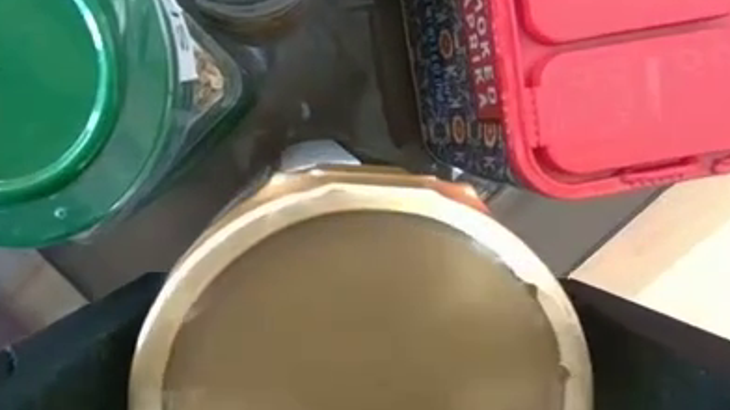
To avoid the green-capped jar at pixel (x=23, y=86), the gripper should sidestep right.
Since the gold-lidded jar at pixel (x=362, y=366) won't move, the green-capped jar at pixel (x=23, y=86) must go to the right in the image to meet it.
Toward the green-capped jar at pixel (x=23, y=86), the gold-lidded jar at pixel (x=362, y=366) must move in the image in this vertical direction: up.
